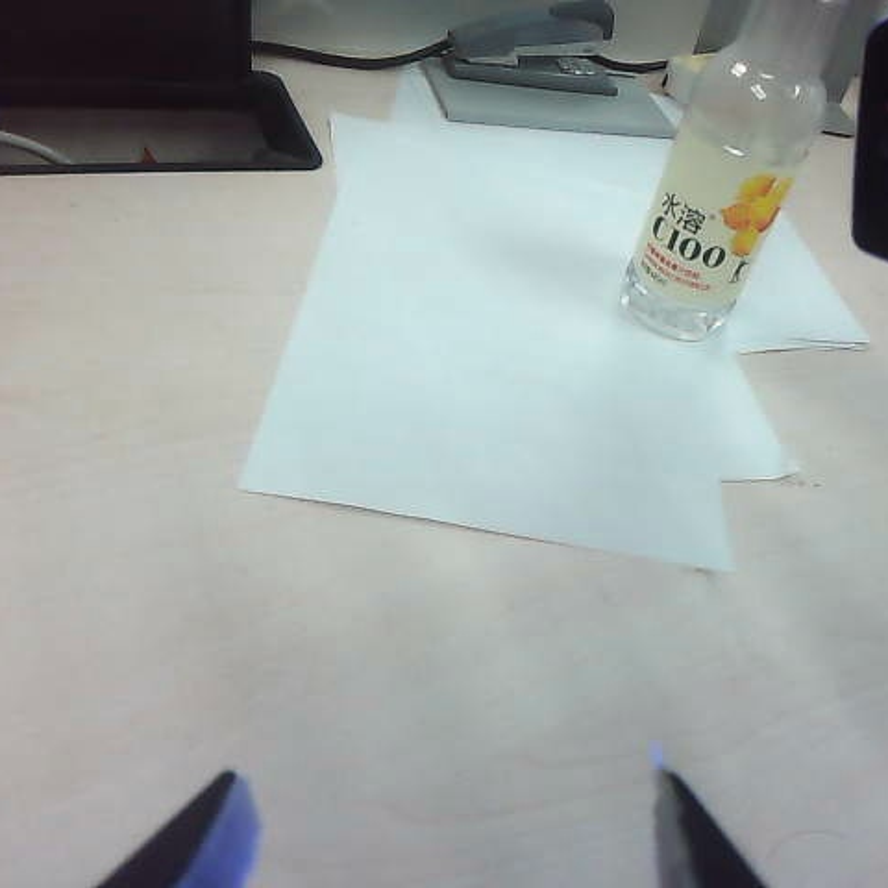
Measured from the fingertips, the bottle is fourteen inches away.
